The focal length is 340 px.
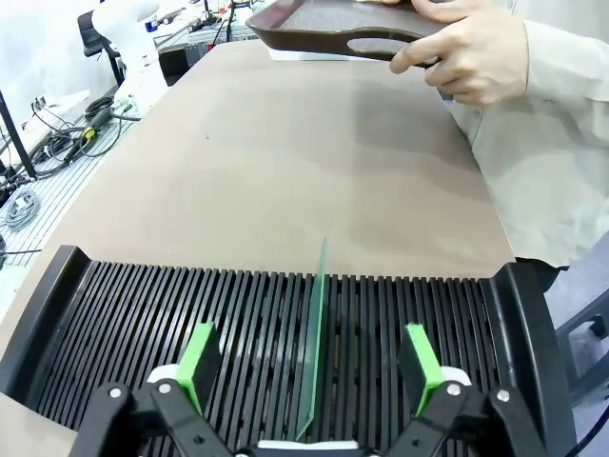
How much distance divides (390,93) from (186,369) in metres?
0.623

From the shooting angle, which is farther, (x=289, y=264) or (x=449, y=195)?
(x=449, y=195)

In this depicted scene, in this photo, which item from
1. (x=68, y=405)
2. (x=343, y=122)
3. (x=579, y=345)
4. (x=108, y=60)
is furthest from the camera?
(x=108, y=60)

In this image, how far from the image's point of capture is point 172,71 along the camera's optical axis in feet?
7.867

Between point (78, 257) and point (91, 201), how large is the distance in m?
0.168

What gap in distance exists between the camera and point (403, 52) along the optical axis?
25.7 cm

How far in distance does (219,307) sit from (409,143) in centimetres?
35.9

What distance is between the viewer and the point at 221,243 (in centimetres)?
36.4

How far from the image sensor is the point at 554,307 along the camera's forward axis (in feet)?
3.750

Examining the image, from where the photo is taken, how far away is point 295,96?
610 millimetres

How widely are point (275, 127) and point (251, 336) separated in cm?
37.0

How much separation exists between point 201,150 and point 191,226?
16.8cm

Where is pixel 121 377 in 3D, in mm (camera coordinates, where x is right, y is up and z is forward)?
(-151, -117, 237)

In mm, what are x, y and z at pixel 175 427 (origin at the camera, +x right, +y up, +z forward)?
(-36, -54, 80)

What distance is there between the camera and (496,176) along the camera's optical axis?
16.11 inches

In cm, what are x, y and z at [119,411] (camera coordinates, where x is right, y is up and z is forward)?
(-5.7, -5.4, 8.4)

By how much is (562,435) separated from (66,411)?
0.385 meters

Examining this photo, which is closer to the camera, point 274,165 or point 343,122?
point 274,165

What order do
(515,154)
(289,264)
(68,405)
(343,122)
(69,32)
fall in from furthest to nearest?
(69,32)
(343,122)
(515,154)
(289,264)
(68,405)

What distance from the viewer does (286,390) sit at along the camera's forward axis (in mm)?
231

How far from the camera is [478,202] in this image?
0.383 m

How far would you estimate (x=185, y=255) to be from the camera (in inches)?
13.97

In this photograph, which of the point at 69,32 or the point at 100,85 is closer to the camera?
the point at 69,32
